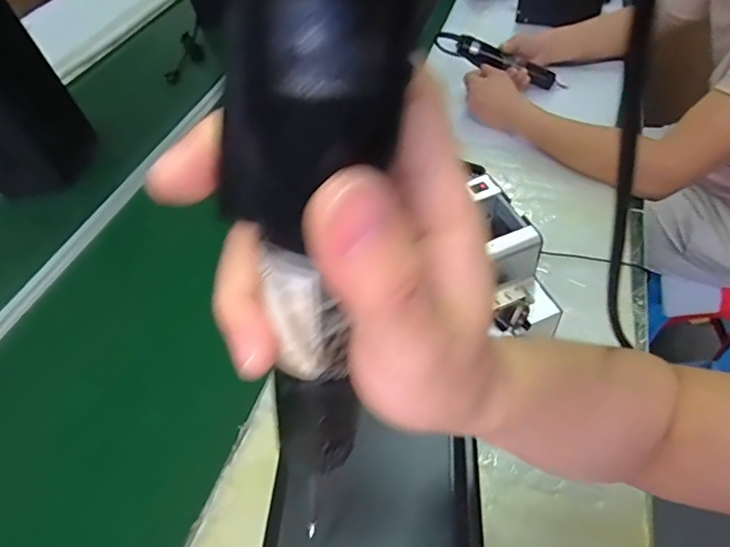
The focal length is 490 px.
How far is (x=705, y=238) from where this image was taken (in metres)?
0.85

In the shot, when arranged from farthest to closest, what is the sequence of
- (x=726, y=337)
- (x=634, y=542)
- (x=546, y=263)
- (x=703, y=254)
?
(x=726, y=337)
(x=703, y=254)
(x=546, y=263)
(x=634, y=542)

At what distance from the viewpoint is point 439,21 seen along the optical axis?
56.57 inches

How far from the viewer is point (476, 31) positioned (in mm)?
1280

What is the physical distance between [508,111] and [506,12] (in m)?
0.47

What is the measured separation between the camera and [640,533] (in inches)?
17.60

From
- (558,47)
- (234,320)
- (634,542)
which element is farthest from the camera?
(558,47)

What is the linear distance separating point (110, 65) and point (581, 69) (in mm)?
828

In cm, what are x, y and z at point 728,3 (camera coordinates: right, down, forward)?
(54.4, -40.4, 70.9)

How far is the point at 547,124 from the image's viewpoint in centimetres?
78.3

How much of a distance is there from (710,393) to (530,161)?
0.60 metres

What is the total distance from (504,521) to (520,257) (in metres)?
0.27

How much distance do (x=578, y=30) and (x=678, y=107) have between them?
0.28 metres

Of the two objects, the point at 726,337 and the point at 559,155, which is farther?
the point at 726,337

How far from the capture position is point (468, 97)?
33.56 inches

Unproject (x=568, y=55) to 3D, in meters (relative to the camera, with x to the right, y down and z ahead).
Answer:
(0.424, -0.453, 0.998)

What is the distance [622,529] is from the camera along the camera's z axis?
0.45 meters

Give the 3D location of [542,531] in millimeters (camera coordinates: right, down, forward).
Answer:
(172, 248, 464)

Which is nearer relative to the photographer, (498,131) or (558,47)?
(498,131)

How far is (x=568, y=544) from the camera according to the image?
0.46 m

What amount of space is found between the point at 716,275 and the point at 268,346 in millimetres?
1042

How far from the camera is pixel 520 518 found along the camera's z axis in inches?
18.56
